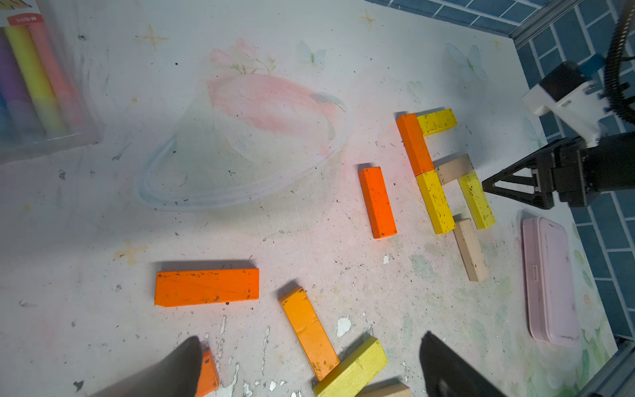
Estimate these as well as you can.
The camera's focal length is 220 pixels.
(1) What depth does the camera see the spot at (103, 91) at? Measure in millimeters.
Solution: About 216 mm from the camera.
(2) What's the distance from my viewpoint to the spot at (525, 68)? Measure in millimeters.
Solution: Looks like 566 mm.
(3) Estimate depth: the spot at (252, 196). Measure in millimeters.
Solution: The camera is 250 mm from the spot at (252, 196).
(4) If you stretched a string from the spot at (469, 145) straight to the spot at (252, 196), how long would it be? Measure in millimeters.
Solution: Roughly 403 mm in a straight line.
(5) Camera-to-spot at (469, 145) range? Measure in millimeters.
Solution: Depth: 409 mm.
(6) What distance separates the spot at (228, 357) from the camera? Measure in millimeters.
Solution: 215 mm, roughly.
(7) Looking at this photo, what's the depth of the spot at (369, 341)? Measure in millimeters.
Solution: About 262 mm.
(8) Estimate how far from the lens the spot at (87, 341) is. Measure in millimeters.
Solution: It's 182 mm away.
